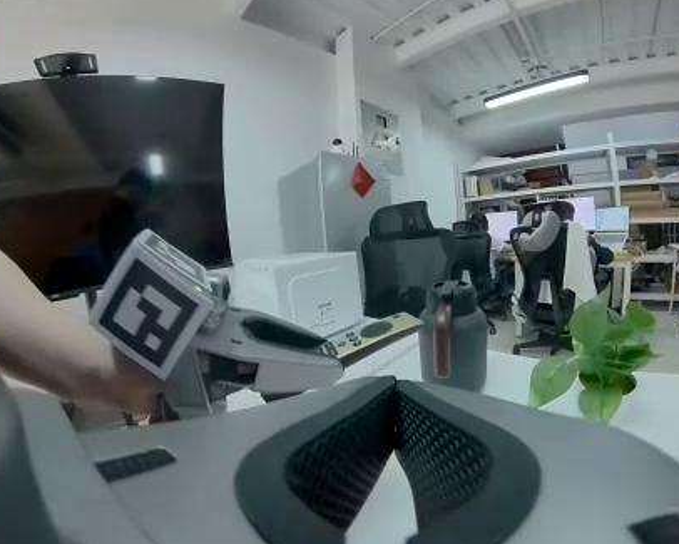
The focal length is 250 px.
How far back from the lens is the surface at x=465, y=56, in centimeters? 183.9
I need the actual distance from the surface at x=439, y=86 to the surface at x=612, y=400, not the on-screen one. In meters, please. 3.456
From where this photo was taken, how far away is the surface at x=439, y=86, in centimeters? 246.2
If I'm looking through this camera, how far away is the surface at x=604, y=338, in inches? 7.8
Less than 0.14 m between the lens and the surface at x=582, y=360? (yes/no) no
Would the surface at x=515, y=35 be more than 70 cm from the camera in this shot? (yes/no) yes
